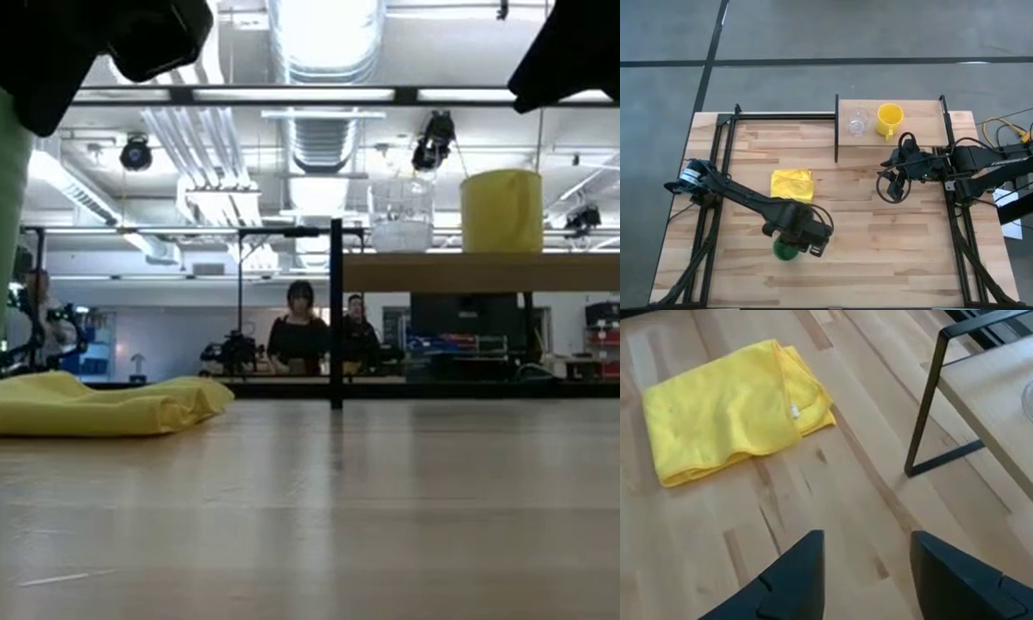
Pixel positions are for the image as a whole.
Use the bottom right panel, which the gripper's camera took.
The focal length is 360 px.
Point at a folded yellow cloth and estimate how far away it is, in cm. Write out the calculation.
Pixel: (735, 409)
Endpoints: (651, 445), (814, 376)
Apparent span = √((814 - 651)² + (445 - 376)²) = 177 px
Actual span ≈ 21.3 cm
Depth = focal length · actual span / apparent span = 360 · 21.3 / 177 = 43.3 cm
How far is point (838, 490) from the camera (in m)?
0.390
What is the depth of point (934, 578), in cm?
8.9
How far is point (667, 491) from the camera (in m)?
0.393
